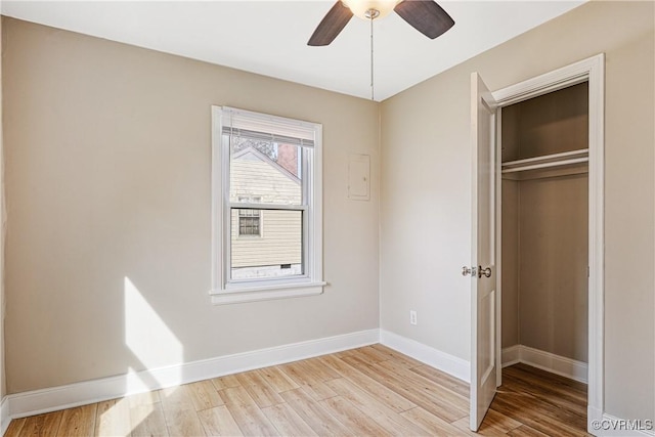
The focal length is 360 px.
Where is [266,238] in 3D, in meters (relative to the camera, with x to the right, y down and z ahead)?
(-0.54, 0.18, 3.21)

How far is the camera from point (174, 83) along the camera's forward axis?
2.76 metres

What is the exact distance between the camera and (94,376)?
8.05 feet

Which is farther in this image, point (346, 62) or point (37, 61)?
point (346, 62)

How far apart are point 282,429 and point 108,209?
6.11 feet

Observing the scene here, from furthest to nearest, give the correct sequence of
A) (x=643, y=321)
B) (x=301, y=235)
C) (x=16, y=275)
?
(x=301, y=235), (x=16, y=275), (x=643, y=321)

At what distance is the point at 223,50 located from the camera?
2.69m

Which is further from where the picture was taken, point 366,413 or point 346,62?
point 346,62

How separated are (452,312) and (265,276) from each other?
1622 mm

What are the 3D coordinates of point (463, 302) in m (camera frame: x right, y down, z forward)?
(1.09, 0.67, 2.89)

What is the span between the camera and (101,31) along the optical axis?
2426mm

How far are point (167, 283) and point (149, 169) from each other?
2.83 feet

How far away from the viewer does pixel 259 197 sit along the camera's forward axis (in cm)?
314

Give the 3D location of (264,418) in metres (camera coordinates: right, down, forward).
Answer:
(-0.40, 1.26, 2.28)

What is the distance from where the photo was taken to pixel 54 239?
2359 millimetres

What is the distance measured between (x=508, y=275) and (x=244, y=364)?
2.41 m

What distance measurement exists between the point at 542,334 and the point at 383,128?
2.40 metres

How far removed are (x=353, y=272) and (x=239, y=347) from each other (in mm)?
1281

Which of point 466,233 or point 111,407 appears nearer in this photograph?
point 111,407

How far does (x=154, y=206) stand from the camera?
2.67 metres

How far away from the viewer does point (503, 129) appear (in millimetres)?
3182

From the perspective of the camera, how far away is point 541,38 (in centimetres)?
237

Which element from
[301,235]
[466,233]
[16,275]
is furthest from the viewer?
[301,235]
